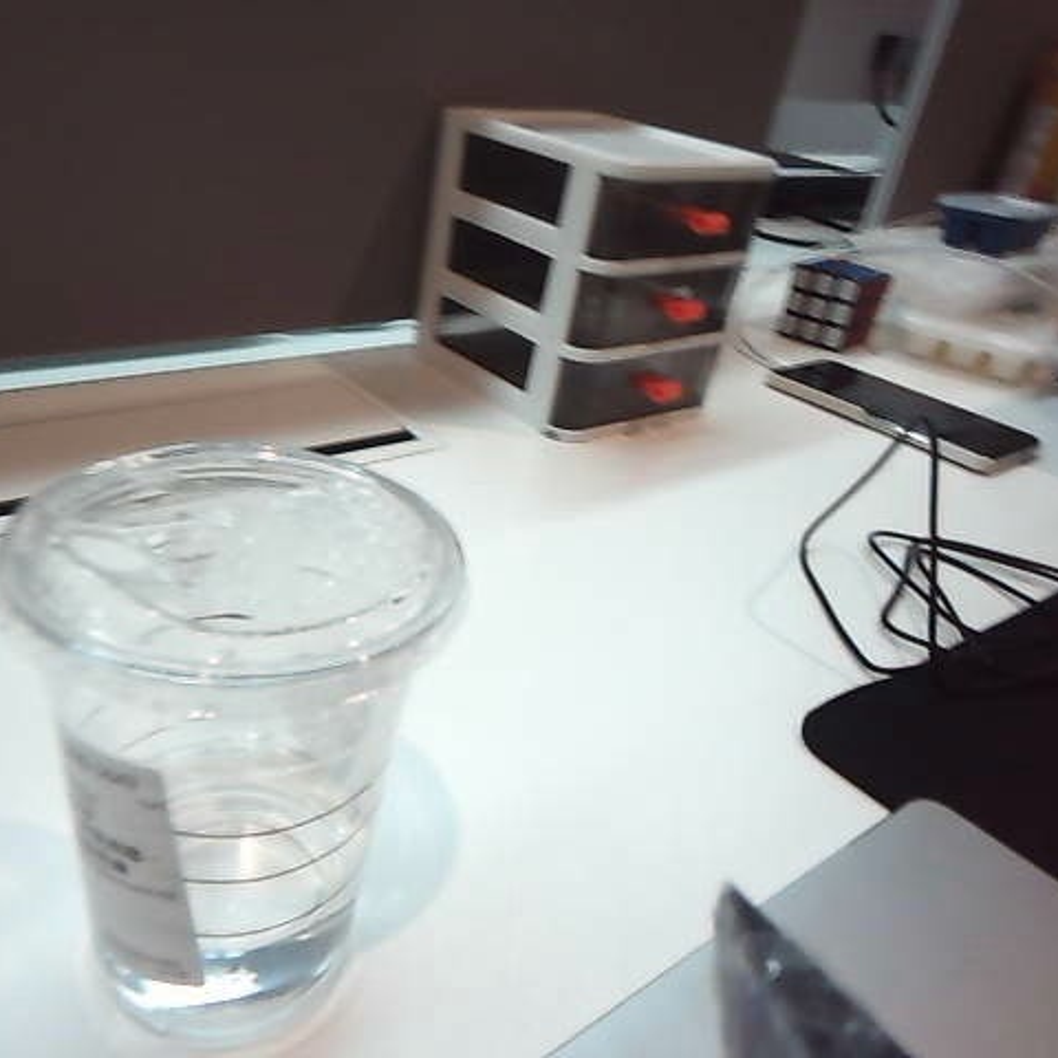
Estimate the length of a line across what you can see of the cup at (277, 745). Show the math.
Physical span: about 14.0 cm
Edge pixels: (191, 443), (341, 966)
Span in the image = sqrt((341 - 191)^2 + (966 - 443)^2) = 544 px
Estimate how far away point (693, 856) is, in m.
0.312
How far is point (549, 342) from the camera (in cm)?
57.2
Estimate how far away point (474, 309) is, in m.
0.627
